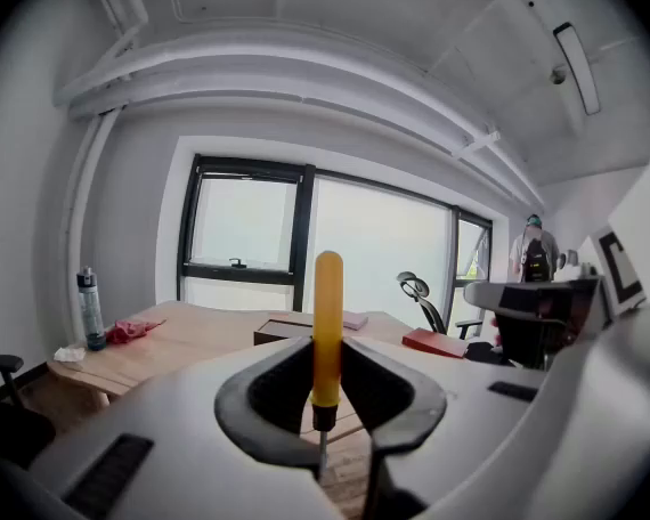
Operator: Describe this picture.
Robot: A dark-jawed gripper holds a yellow-handled screwdriver upright in a pale office with wooden desks, wide windows and a person standing in the background.
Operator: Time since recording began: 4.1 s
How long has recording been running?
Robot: 4.1 seconds
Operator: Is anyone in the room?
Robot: Yes, a person is standing in the background on the right.
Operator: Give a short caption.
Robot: Gripper holding a screwdriver in an office
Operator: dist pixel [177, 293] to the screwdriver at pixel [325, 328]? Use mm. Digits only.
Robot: 1474
